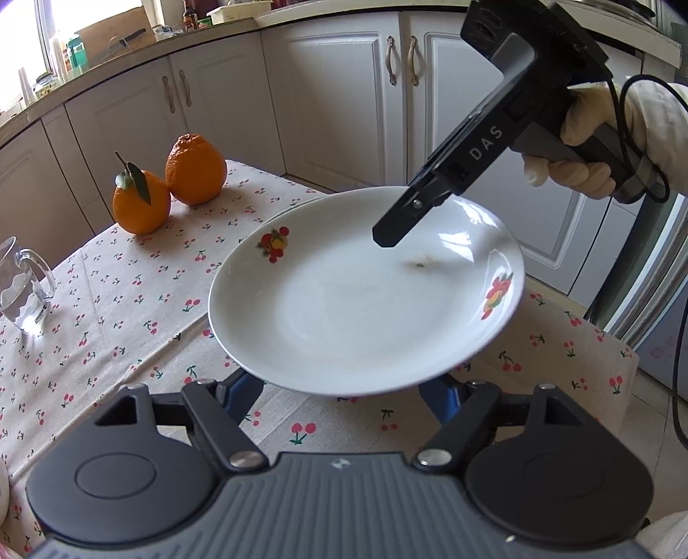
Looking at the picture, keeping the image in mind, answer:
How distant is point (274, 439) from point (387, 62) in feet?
2.877

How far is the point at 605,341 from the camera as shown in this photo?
7.20 inches

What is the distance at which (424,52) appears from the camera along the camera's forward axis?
619 millimetres

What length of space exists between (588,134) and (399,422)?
214 millimetres

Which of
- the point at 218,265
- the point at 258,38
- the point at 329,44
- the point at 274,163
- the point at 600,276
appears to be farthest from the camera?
the point at 274,163

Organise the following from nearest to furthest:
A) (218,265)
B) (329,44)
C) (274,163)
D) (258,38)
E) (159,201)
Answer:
(218,265) → (159,201) → (329,44) → (258,38) → (274,163)

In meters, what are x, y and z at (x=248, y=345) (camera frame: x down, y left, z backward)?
(0.026, 0.043, -0.144)

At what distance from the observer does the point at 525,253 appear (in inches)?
30.95

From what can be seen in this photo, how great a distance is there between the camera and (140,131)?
81.5 centimetres

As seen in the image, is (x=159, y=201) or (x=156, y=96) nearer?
(x=159, y=201)

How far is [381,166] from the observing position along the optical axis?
97.2 centimetres

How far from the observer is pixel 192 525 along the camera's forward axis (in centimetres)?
4.0

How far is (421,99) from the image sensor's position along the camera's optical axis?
2.374ft

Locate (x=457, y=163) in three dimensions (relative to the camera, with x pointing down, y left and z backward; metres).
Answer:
(-0.062, -0.057, -0.141)

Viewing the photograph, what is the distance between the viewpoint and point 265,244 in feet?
0.684

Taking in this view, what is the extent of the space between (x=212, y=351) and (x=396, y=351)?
0.455 feet

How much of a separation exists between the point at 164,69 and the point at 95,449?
1154 mm

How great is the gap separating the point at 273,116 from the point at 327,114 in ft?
1.035

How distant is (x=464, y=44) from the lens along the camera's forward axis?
53.9 cm

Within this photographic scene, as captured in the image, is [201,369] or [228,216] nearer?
[201,369]

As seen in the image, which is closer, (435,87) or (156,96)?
(435,87)

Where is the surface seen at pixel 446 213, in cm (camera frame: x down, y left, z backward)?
(-5.0, -7.0, -20.0)

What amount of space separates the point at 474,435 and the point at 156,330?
25.4cm
